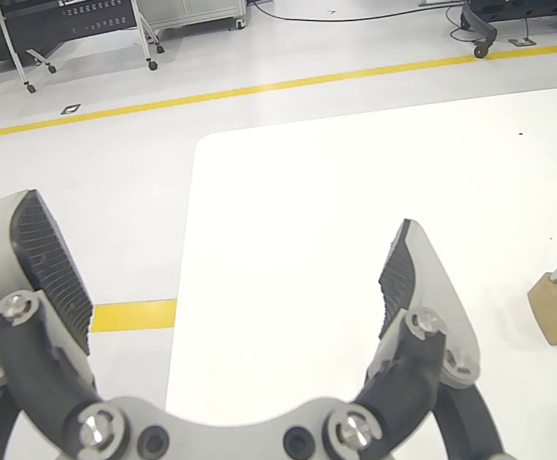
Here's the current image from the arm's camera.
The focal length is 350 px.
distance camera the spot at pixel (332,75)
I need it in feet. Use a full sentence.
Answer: The spot at pixel (332,75) has a depth from the camera of 7.0 ft.
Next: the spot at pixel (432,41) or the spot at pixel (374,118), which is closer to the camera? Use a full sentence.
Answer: Of the spot at pixel (432,41) and the spot at pixel (374,118), the camera is closer to the spot at pixel (374,118).
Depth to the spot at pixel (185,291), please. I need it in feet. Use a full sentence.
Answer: The z-distance from the camera to the spot at pixel (185,291) is 1.1 ft.
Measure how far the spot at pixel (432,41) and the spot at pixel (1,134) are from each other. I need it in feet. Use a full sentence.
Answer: The Euclidean distance from the spot at pixel (432,41) to the spot at pixel (1,134) measures 9.7 ft.
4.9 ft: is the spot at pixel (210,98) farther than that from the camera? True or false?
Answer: True
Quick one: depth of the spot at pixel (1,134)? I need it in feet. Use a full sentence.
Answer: The spot at pixel (1,134) sits 6.8 ft from the camera.
